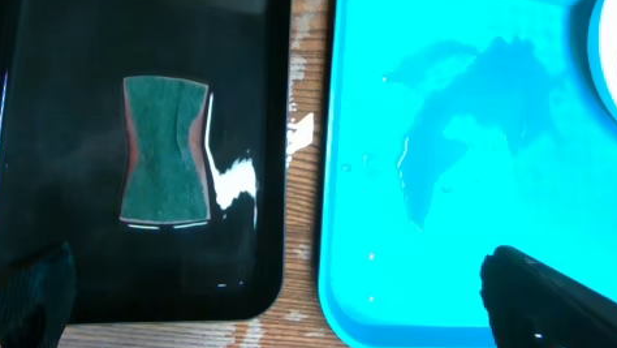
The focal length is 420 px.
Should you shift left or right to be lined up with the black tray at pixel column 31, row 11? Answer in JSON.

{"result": "left"}

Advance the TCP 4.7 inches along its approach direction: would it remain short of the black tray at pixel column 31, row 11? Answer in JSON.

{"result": true}

